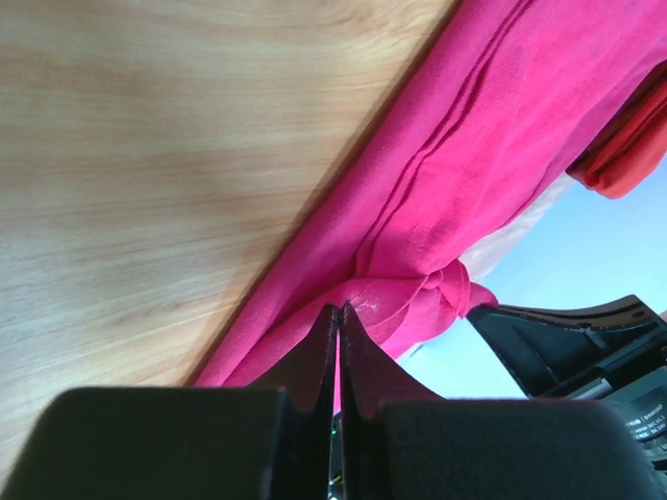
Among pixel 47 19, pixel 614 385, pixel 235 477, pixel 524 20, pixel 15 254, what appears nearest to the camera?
pixel 235 477

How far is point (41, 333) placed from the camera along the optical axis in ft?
0.308

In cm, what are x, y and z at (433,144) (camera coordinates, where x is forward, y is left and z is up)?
(14.3, -3.2, 3.8)

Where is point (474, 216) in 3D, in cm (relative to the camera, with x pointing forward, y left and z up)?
(20.5, -6.8, 1.9)

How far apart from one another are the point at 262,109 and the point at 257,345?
102 mm

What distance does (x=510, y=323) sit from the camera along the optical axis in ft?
1.005

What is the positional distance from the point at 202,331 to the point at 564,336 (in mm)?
255

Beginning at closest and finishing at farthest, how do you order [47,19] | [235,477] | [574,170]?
[235,477] < [47,19] < [574,170]

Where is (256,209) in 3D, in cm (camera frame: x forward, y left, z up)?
(11.5, 2.4, 1.2)

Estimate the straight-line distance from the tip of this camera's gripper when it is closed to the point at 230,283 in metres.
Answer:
0.039

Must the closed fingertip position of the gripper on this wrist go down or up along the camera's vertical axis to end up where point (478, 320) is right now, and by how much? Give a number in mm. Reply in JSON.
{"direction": "down", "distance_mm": 32}

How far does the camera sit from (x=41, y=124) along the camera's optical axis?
0.062 m

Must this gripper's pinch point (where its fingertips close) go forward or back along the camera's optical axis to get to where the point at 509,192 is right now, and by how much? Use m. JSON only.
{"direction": "forward", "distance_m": 0.075}

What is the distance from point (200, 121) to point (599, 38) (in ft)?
0.607

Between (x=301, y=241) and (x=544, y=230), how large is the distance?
25.43 inches

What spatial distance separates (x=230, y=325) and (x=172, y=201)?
79mm

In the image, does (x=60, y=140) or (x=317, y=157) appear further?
(x=317, y=157)

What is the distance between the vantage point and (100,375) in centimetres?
12.3

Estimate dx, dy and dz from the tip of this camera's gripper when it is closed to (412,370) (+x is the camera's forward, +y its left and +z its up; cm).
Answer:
(77.0, -16.3, -24.5)

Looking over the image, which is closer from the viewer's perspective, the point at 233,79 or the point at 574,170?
the point at 233,79

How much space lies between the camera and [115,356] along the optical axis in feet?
0.397

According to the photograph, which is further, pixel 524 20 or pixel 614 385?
pixel 614 385

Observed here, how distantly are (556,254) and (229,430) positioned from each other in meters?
0.743

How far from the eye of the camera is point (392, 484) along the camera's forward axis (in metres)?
0.030

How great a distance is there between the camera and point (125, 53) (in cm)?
6.2

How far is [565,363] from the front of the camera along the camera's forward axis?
29.1cm

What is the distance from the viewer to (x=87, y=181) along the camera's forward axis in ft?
0.242
